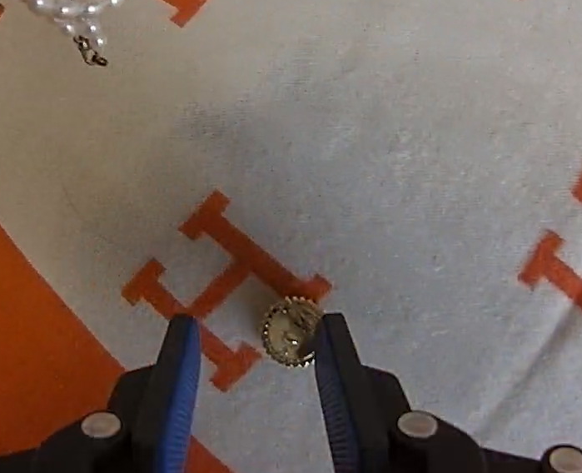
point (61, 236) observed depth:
6.3 inches
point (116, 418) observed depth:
3.2 inches
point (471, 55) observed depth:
5.4 inches
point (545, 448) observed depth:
4.9 inches
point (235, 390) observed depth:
5.7 inches
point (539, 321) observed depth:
5.1 inches
